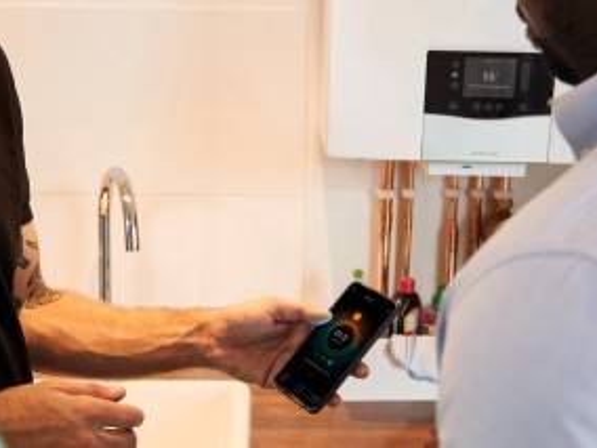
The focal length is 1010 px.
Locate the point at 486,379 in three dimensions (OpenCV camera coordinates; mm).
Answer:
(98, 81, 531)

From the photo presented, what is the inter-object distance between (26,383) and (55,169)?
0.60m

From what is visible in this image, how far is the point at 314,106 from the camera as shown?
146cm

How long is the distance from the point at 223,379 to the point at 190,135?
0.36m

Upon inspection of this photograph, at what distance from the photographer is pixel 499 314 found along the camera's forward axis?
527mm

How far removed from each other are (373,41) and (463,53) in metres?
0.12

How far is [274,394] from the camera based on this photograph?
1.48 metres

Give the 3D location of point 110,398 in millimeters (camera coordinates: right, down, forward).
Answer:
(-166, 154, 892)

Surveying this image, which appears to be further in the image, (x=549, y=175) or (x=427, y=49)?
(x=549, y=175)

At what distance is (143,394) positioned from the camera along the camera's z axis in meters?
1.37

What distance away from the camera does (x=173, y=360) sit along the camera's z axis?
3.56 ft

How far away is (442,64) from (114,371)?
57 centimetres

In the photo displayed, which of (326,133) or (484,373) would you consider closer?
(484,373)

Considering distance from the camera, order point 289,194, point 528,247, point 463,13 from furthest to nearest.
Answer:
point 289,194 → point 463,13 → point 528,247

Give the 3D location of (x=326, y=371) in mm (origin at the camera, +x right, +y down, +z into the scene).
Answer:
(29, 152, 1050)

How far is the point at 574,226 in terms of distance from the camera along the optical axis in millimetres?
508

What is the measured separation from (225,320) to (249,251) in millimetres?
475

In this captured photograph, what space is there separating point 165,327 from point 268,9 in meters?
0.52

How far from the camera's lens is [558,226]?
0.51 m

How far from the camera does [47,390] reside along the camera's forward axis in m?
0.86

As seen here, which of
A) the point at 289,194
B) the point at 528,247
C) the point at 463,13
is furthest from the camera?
the point at 289,194

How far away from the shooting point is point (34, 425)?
84 centimetres
